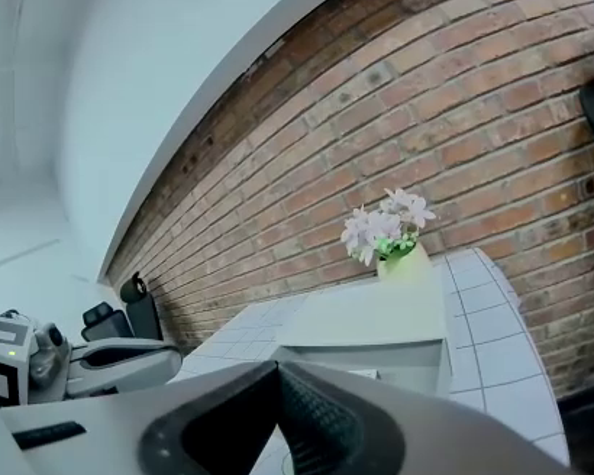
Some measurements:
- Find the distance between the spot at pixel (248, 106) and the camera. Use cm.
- It's roughly 62 cm from the lens.
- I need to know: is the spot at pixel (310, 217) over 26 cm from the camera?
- yes
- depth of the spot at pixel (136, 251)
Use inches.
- Depth: 52 in.
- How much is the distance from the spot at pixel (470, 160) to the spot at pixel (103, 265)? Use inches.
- 99 in
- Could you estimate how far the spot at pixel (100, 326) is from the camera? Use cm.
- It's roughly 171 cm from the lens.
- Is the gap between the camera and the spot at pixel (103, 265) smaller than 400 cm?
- yes
